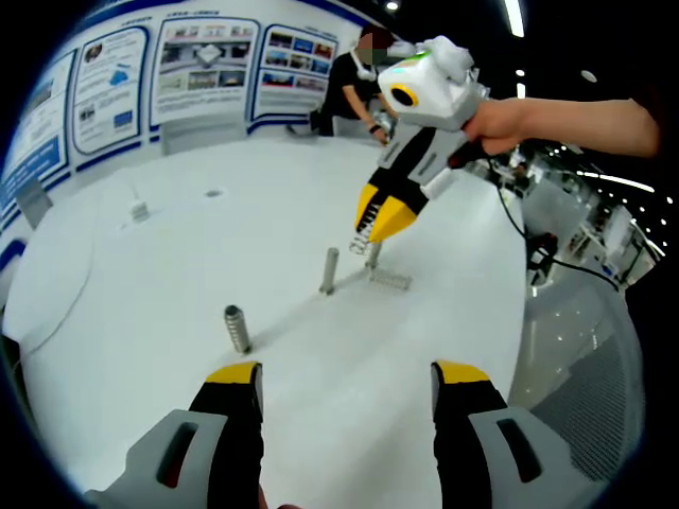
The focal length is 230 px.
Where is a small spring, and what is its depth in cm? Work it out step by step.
Position in the image: (385, 278)
Endpoints: (370, 274), (410, 284)
Apparent span = √((410 - 370)² + (284 - 274)²) = 41 px
Real span ≈ 5.3 cm
Distance from the camera = focal length × real span / apparent span = 230 × 5.3 / 41 = 29.7 cm
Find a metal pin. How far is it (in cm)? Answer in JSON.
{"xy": [333, 253], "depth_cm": 22.1}
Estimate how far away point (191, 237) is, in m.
0.287
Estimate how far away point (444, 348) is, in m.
0.216
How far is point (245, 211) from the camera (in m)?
0.367
